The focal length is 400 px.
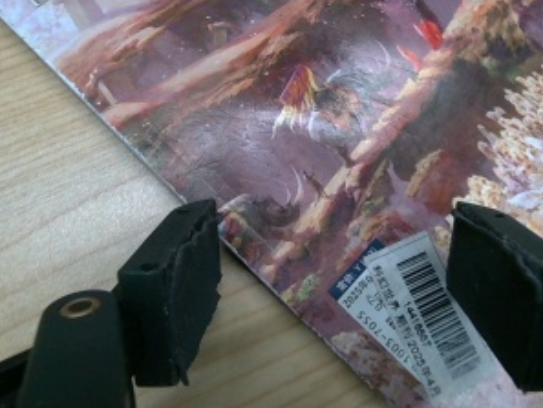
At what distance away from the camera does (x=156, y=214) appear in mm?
111

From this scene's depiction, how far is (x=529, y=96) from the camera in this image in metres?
0.122

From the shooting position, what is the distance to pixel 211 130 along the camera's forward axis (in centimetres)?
11.9

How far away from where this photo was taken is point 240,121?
0.120 meters

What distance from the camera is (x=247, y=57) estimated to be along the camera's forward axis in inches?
4.94

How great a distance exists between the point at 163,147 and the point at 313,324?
65 millimetres

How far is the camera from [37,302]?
0.104m

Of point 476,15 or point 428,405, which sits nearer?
point 428,405

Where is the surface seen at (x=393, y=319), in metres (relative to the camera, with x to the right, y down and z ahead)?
(0.033, 0.031, 0.104)

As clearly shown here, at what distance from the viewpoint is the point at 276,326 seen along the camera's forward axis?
10.4cm

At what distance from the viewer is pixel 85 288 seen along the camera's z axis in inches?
4.14

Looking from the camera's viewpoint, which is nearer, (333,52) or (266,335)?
(266,335)

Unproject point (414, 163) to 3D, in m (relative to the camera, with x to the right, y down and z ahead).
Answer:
(0.043, -0.012, 0.116)

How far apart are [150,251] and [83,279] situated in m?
0.045

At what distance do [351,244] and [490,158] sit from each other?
0.051 meters

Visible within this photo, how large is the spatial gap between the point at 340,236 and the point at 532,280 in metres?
0.053

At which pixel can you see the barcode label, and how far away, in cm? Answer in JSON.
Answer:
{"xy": [415, 308], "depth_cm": 10.5}
